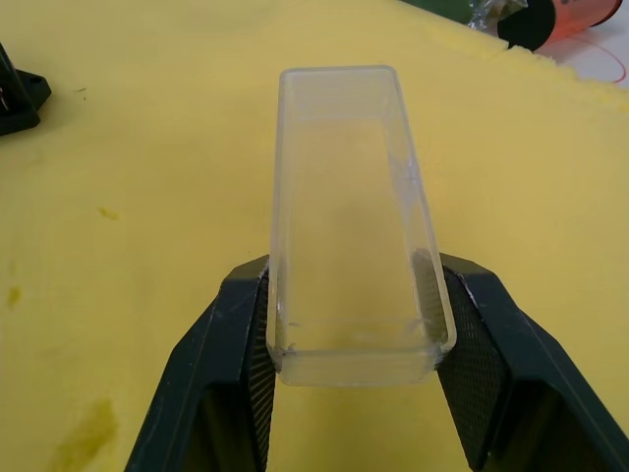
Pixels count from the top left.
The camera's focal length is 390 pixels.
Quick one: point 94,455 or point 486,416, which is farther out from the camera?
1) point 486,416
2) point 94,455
2
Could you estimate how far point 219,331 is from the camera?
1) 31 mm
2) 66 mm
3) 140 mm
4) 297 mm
2
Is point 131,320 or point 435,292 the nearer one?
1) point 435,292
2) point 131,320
1
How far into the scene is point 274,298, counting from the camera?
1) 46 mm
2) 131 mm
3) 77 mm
3
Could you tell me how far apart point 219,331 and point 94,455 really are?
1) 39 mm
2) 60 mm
2
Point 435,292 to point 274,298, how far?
33 mm.
